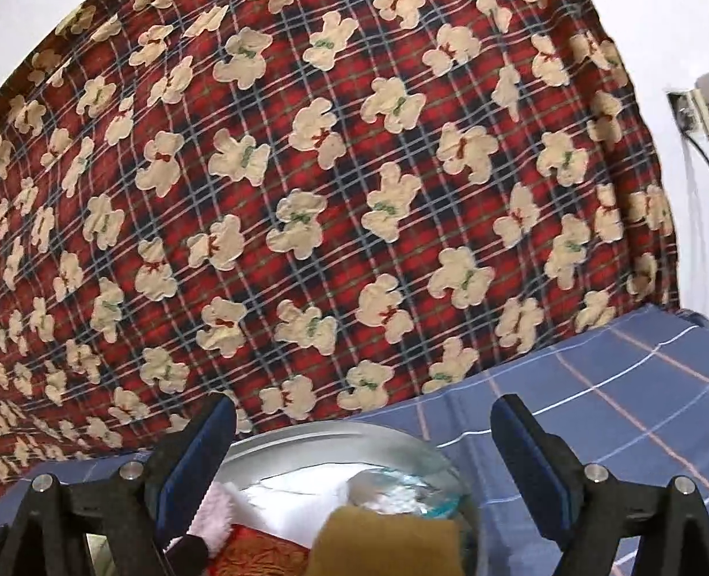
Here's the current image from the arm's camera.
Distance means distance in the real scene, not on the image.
The point at column 545, row 212 is how far from the point at column 376, row 350?

26.6 cm

Which is closest to the camera between the point at column 471, row 421 and the point at column 545, row 212?

the point at column 471, row 421

Find the distance between the point at column 316, row 378 and the camera.

42.3 cm

